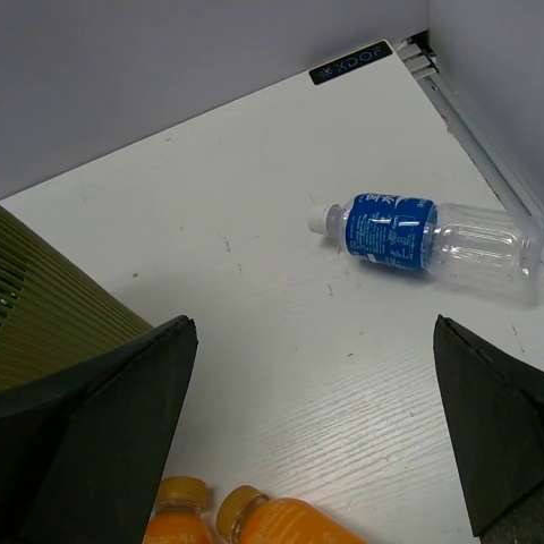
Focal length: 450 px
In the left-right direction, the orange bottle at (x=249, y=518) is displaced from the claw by 52 mm to the left.
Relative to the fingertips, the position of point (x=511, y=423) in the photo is lower.
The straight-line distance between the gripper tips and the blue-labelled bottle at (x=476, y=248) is 308 mm.
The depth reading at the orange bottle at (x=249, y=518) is 312 mm.
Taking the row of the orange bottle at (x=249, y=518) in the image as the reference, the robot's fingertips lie above it.
